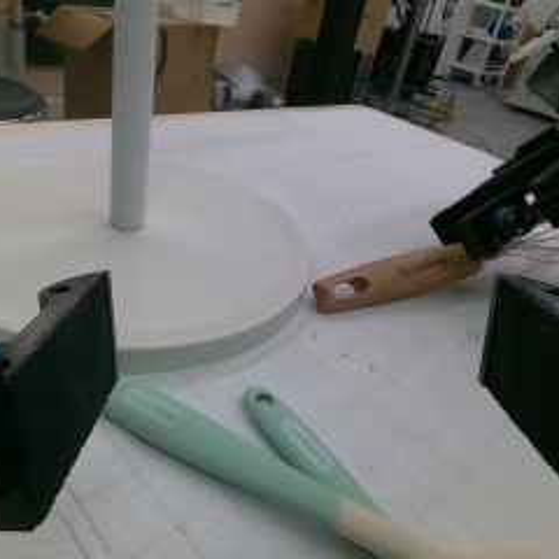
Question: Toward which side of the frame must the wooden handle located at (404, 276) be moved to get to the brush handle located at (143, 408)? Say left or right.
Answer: Left.

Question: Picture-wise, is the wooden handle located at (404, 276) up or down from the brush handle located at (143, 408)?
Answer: Up.

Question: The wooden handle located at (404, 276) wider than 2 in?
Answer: No.

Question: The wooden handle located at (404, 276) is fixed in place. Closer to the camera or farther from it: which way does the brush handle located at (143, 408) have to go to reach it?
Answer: Farther.

